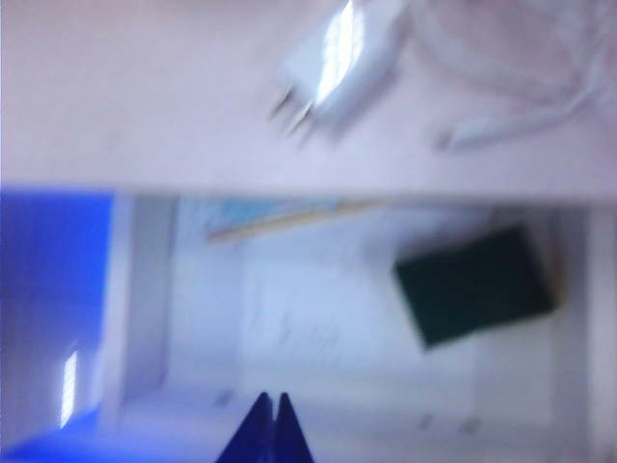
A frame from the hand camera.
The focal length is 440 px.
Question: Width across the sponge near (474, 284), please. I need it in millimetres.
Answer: I'd say 66 millimetres.

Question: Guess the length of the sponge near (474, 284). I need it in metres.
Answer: Probably 0.103 metres.

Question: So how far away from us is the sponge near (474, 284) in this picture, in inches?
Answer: The camera is 13.4 inches from the sponge near (474, 284).

